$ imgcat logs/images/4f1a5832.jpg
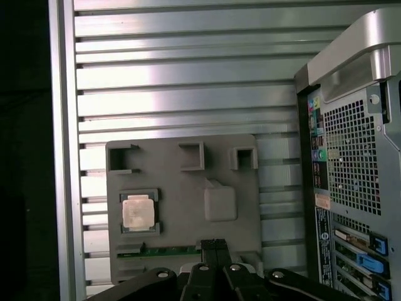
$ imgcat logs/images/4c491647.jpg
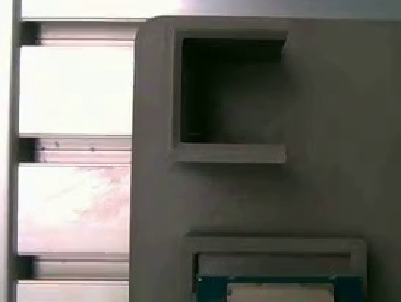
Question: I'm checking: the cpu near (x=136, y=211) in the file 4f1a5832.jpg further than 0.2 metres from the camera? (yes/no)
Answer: yes

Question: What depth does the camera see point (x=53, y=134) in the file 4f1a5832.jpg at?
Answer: Point (x=53, y=134) in the file 4f1a5832.jpg sits 0.365 metres from the camera.

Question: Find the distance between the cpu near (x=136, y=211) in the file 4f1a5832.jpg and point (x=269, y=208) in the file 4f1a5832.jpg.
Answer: The straight-line distance between the cpu near (x=136, y=211) in the file 4f1a5832.jpg and point (x=269, y=208) in the file 4f1a5832.jpg is 0.191 metres.

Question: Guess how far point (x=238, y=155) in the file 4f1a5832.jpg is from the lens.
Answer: Measured from the camera, point (x=238, y=155) in the file 4f1a5832.jpg is 0.350 metres away.

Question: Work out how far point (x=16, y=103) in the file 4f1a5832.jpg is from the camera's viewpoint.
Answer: Point (x=16, y=103) in the file 4f1a5832.jpg sits 1.191 metres from the camera.

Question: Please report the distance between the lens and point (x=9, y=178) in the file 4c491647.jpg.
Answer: In camera coordinates, point (x=9, y=178) in the file 4c491647.jpg has a depth of 0.203 metres.

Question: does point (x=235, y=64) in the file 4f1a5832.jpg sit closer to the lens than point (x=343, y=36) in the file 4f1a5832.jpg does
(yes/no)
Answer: no

